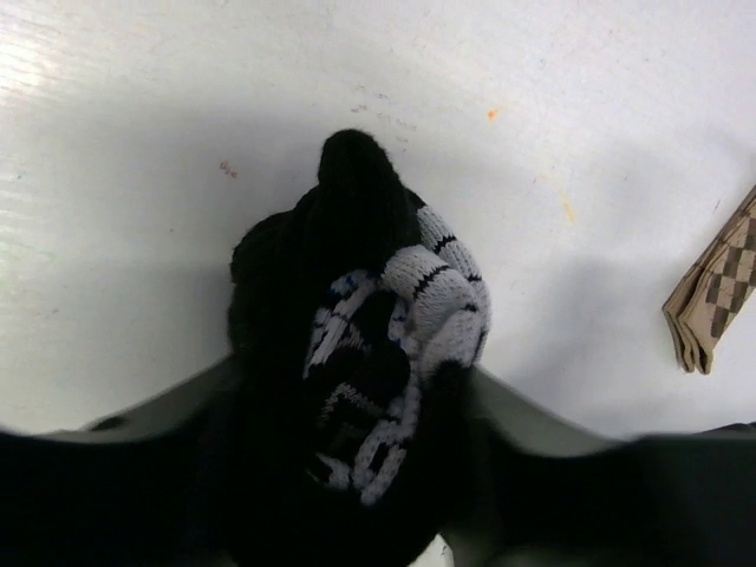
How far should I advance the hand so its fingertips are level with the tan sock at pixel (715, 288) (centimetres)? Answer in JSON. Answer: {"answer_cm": 11.9}
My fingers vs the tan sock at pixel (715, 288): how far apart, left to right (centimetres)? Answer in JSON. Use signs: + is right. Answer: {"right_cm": 23.5}
